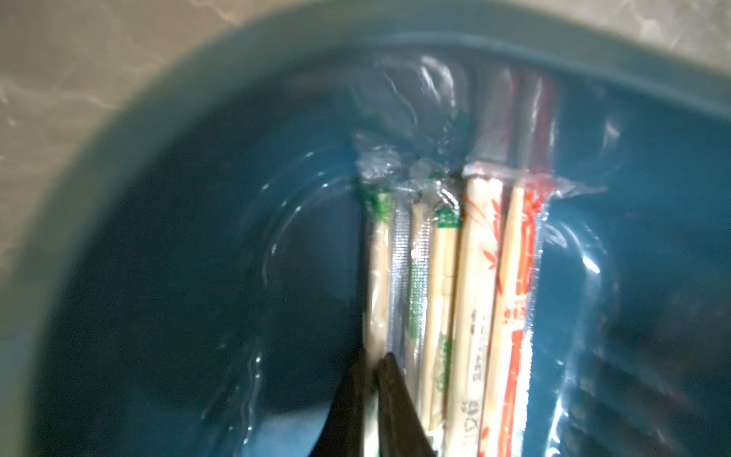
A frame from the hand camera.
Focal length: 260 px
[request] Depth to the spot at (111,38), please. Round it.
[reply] 7 cm
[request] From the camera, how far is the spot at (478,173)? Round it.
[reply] 9 cm
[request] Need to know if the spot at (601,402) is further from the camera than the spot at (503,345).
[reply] yep
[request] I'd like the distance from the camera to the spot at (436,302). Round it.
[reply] 9 cm
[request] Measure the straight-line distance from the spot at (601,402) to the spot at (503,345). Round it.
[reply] 7 cm
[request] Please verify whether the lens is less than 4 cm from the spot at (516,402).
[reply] nope
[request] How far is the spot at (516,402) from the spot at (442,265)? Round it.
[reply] 5 cm
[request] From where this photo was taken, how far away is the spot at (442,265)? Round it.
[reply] 9 cm
